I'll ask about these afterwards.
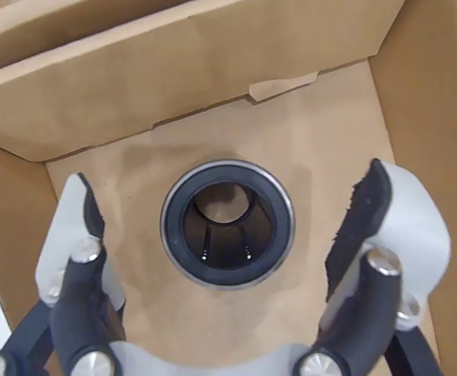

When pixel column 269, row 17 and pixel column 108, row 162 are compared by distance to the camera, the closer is pixel column 269, row 17.
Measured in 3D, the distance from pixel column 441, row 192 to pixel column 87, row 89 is 0.174 meters.
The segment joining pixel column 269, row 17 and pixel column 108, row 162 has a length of 0.121 meters.
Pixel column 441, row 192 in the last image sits 0.150 meters from the camera.
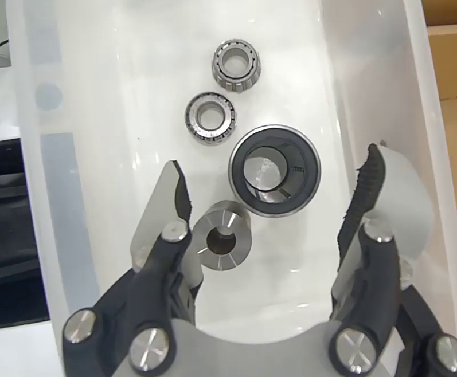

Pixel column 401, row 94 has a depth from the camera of 0.131 meters.
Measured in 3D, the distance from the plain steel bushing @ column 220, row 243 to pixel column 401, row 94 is 0.136 meters.
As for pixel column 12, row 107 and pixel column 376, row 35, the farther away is pixel column 12, row 107.
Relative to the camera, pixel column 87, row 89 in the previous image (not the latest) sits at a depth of 0.128 meters.
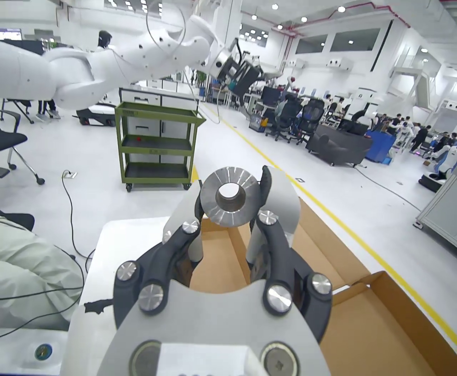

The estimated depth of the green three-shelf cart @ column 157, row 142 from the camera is 1.623 meters.
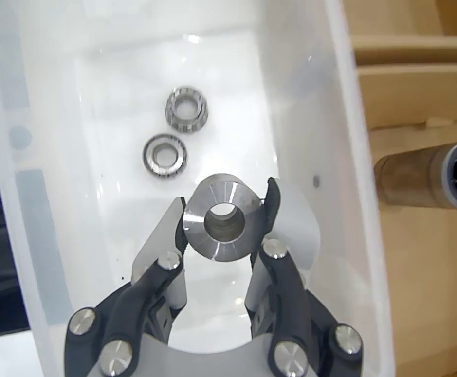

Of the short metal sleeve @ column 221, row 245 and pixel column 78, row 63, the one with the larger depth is pixel column 78, row 63.
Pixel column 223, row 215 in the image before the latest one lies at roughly 0.115 meters from the camera.
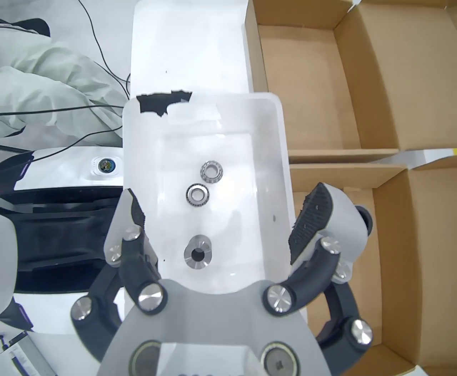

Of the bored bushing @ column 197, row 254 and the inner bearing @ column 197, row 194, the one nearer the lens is the bored bushing.
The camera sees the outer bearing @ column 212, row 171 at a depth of 0.292 meters.
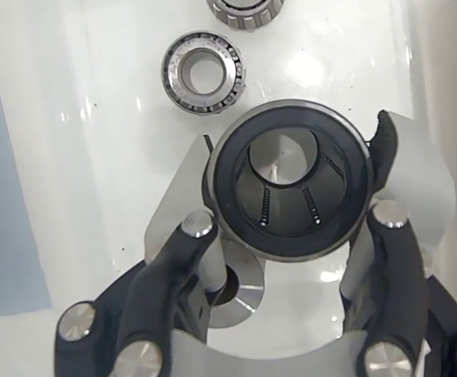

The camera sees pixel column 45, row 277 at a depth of 0.206 meters.
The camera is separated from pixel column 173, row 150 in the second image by 0.224 meters.
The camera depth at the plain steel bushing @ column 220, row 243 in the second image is 0.177 meters.
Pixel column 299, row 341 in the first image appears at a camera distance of 0.198 meters.
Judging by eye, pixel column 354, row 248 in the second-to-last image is 0.076 meters from the camera.
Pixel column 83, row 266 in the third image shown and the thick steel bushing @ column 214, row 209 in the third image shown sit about 1.341 meters from each other.
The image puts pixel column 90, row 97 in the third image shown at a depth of 0.380 meters.
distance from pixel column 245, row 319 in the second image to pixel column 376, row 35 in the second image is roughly 0.225 meters
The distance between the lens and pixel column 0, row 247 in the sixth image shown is 0.206 meters.
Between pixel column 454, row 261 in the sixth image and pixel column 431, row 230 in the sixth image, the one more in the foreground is pixel column 431, row 230 in the sixth image.
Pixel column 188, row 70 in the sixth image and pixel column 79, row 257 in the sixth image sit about 0.119 meters from each other.
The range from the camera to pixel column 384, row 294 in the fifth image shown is 0.276 meters.
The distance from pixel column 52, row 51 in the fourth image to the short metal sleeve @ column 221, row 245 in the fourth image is 0.234 meters.
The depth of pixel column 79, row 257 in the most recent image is 0.199 meters.
